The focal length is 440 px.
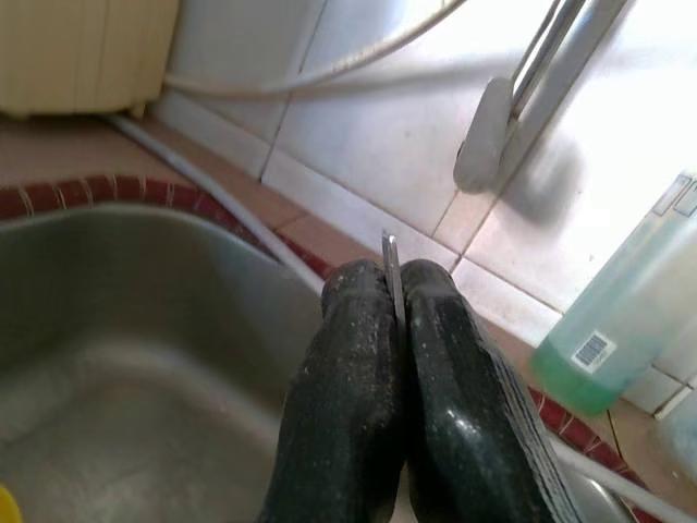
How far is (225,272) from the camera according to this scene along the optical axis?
333 mm

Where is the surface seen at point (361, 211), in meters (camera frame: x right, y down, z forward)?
(0.014, -0.036, 0.384)

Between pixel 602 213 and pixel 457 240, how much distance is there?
0.109 meters

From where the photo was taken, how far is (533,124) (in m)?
0.310

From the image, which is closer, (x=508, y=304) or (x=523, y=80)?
(x=523, y=80)

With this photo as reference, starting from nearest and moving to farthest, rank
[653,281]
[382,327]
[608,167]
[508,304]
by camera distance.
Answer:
[382,327] < [653,281] < [608,167] < [508,304]

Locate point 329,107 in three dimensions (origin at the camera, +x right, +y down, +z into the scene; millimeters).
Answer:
(-13, -123, 369)

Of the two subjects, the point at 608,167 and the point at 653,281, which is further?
the point at 608,167

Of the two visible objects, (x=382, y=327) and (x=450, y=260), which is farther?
(x=450, y=260)

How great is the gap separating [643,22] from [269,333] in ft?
1.102

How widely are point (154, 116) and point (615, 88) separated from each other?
0.399m

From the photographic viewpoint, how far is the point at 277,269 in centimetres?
31.7

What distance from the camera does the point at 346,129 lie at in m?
0.369

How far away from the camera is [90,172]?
30.3 centimetres

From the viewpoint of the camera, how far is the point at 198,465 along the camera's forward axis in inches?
12.35

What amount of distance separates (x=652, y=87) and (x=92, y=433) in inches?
17.90

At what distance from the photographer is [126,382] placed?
1.106ft

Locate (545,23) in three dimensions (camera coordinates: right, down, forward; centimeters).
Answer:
(13.0, -14.8, 27.8)

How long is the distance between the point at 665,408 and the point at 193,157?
446 mm

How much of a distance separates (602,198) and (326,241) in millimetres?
216

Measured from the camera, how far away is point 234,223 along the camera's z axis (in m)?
0.332

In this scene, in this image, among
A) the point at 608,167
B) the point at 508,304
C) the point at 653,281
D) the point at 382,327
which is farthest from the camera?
the point at 508,304

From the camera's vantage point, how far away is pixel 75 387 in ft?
1.037
